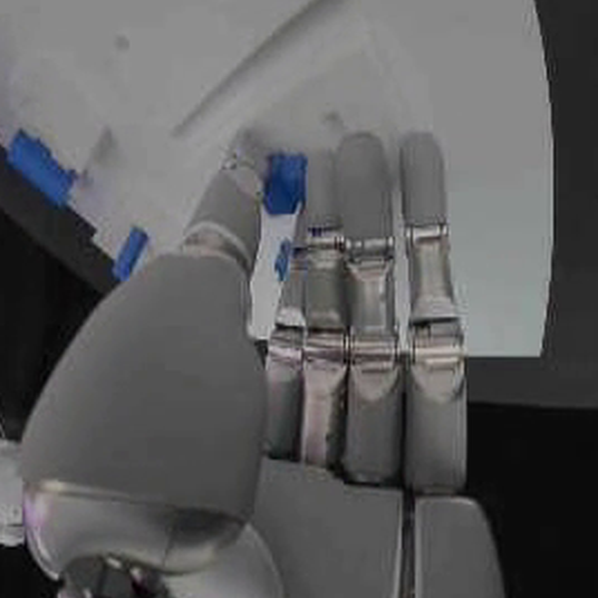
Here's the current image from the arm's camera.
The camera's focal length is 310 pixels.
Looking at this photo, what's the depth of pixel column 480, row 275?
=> The camera is separated from pixel column 480, row 275 by 15.7cm.
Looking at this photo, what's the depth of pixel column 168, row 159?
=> The camera is separated from pixel column 168, row 159 by 16.0cm.
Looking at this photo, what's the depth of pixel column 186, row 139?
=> The camera is separated from pixel column 186, row 139 by 14.4cm.
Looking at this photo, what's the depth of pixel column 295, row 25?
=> The camera is separated from pixel column 295, row 25 by 8.8cm.
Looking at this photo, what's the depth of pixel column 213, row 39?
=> The camera is separated from pixel column 213, row 39 by 9.2cm.
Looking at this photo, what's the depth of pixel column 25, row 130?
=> The camera is separated from pixel column 25, row 130 by 14.9cm.
